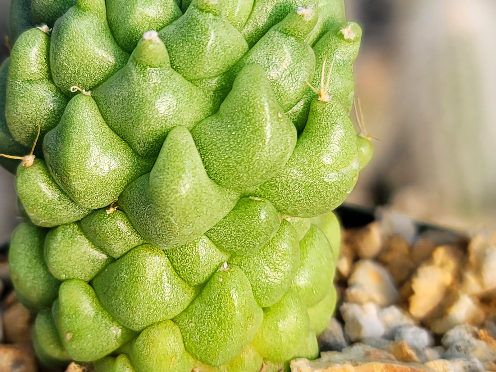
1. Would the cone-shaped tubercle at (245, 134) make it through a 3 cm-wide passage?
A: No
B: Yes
B
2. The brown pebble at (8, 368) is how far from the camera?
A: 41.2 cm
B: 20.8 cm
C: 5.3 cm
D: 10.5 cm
D
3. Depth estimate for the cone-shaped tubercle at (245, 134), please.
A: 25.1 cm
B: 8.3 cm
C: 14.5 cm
B
